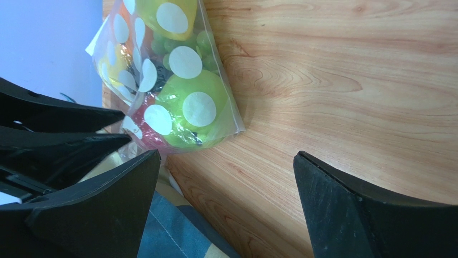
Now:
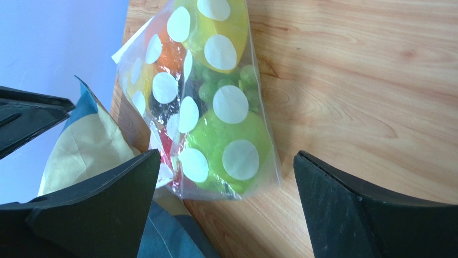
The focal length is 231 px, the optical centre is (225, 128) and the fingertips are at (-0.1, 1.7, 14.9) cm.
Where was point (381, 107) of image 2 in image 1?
[344, 64]
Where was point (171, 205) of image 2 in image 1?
[170, 195]
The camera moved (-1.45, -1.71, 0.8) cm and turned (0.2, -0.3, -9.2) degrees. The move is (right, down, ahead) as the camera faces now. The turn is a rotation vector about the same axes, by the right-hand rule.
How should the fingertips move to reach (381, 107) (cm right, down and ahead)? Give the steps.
Same point in image 1: (344, 64)
Lens distortion: small
With the camera's turn undone = (344, 64) rotated by (-0.2, 0.3, 9.2) degrees = (354, 85)
Disparity in x = 354 - 381 = -27 px
Pixels from centre = 354 - 225 = 129 px
Depth = (focal length × move right - pixels from centre × move ahead) / disparity = (231 × (-1.45) - 129 × 0.8) / (-27) = (-334.95 - 103.2) / (-27) = -438.15 / (-27) = 16.2 cm
Right of the camera ≈ 11.1 cm
Down from the camera ≈ -1.5 cm
From the fingertips = (right, down, depth) - fingertips = (11.1, -1.5, 16.2) - (-0.1, 1.7, 14.9) = (11.2, -3.2, 1.3) cm
Is that point where the fingertips would close? no
